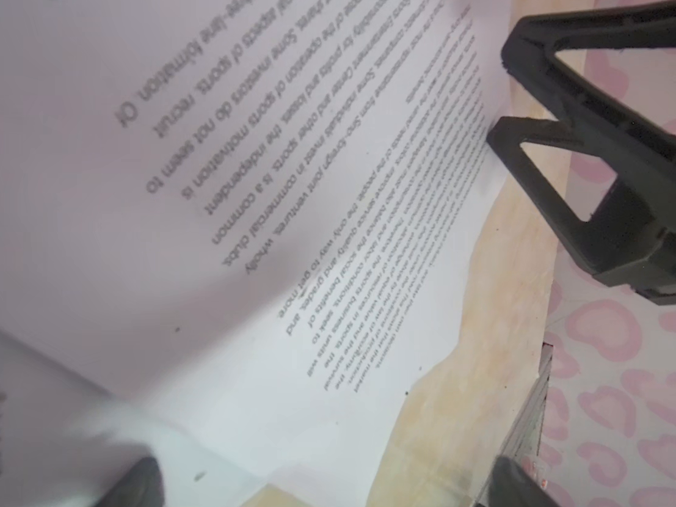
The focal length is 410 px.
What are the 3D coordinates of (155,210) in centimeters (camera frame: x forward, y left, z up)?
(8.3, 3.8, 0.8)

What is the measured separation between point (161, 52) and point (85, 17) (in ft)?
0.045

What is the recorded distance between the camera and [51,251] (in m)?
0.070

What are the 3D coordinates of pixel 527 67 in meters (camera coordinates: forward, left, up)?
(0.136, -0.062, 0.057)

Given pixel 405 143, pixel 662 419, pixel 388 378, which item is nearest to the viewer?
pixel 405 143

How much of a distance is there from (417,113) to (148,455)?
0.438 feet

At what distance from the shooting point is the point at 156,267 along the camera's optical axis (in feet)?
0.284

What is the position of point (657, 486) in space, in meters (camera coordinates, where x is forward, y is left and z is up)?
(0.502, -0.372, -0.254)

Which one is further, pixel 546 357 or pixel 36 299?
pixel 546 357

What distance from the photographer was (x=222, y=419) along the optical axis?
0.365ft

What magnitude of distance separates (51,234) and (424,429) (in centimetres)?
20.9

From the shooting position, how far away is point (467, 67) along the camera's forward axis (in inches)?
7.06

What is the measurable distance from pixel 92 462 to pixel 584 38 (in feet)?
0.568

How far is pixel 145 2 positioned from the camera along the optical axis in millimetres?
73

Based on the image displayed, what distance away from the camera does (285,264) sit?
0.386ft

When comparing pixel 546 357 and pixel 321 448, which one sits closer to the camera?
pixel 321 448

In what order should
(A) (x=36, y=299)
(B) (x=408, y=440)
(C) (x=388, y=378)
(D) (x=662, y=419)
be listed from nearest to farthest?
(A) (x=36, y=299)
(C) (x=388, y=378)
(B) (x=408, y=440)
(D) (x=662, y=419)

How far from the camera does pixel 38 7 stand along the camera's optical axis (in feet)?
0.201

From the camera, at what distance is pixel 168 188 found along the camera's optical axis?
0.278 ft

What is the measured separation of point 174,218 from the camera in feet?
0.286

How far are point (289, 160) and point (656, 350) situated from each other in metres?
0.499

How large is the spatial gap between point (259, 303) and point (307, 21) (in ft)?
0.230
